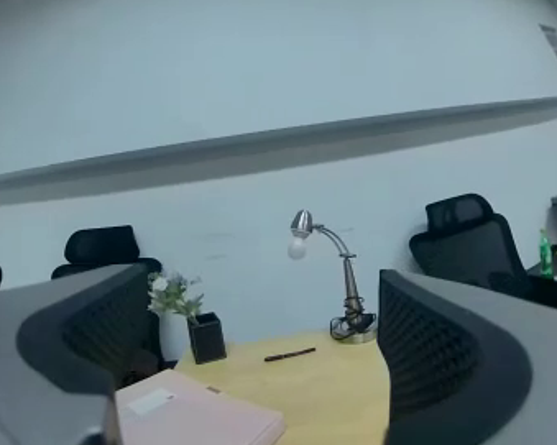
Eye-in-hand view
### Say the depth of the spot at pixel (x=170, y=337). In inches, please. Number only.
43.4

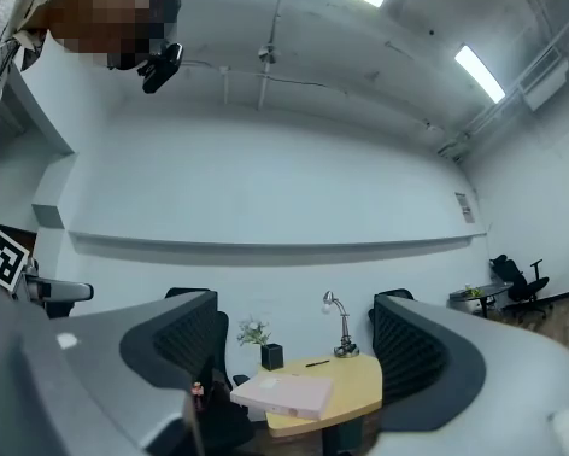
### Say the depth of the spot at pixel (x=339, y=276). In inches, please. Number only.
61.6

